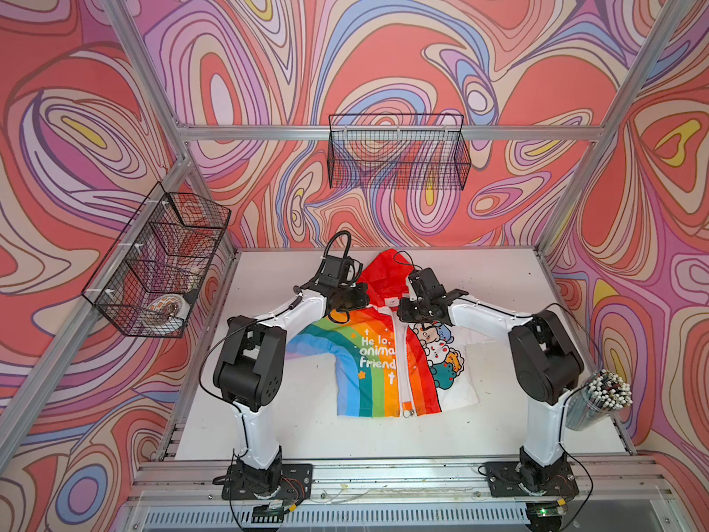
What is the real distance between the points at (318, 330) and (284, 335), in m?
0.482
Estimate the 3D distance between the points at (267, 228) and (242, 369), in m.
0.776
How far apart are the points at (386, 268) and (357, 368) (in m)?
0.370
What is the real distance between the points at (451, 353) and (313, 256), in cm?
48.1
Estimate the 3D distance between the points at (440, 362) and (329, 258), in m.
0.438
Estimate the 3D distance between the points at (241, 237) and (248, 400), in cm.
84.7
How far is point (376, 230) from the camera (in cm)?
121.2
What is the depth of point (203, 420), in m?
0.842
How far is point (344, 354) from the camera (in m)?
0.936
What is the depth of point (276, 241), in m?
1.239
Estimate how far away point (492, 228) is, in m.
1.202
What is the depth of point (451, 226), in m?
1.197
